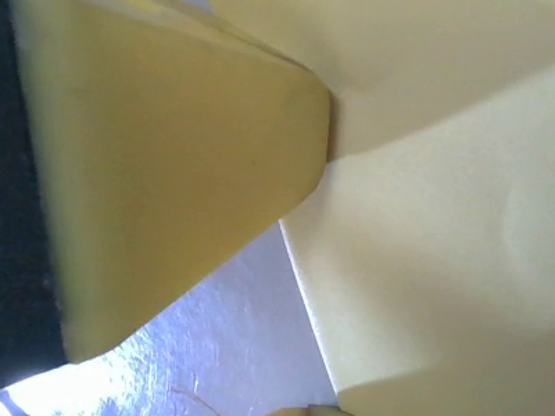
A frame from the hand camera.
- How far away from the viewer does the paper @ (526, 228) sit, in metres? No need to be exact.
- 0.06 m or so.
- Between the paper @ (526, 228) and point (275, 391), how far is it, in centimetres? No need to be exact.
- Somewhere around 6 cm.
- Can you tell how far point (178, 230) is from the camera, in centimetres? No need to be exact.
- The camera is 5 cm from point (178, 230).
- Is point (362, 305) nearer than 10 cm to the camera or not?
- yes
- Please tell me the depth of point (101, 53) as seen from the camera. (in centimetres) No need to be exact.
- 4 cm.
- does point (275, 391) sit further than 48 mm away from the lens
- yes
